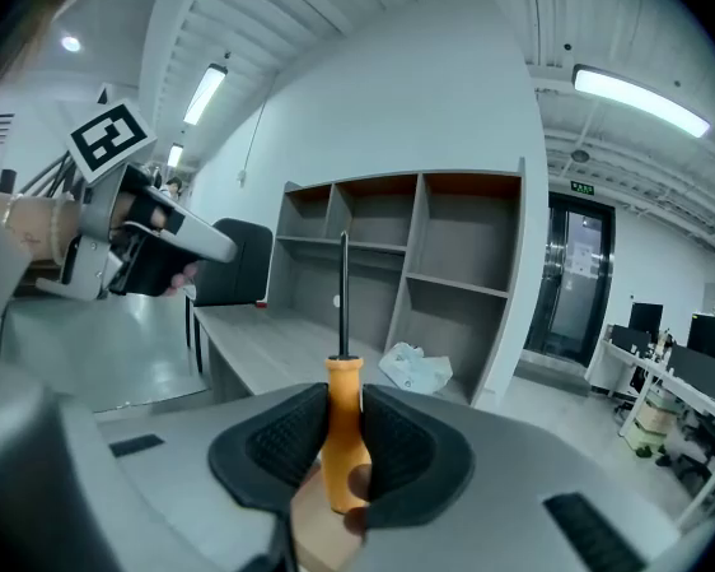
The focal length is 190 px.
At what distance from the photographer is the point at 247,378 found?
0.345 meters

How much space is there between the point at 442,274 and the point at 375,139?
60.0 centimetres

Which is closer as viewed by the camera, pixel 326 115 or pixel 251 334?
pixel 251 334

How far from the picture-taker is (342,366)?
0.342 feet

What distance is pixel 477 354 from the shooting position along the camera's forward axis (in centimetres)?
48.2

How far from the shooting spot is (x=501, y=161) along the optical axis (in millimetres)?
437

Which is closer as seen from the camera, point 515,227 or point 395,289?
point 515,227

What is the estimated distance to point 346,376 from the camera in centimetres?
10.4

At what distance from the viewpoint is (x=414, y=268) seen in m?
0.526

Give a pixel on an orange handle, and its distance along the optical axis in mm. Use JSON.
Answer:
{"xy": [344, 437], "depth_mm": 95}

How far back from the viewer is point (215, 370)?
0.658 metres

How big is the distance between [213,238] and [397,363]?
47.3 cm

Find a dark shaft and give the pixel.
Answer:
(342, 291)

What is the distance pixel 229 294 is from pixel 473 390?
1055 mm

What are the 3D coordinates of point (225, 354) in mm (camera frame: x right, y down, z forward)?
(-330, 171, 403)

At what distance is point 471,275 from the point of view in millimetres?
503

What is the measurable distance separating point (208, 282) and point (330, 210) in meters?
0.630

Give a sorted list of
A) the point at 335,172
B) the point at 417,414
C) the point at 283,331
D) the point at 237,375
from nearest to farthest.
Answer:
the point at 417,414, the point at 237,375, the point at 283,331, the point at 335,172

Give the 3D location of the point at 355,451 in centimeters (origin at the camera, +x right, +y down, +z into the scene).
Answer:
(0.0, 9.9, 9.3)
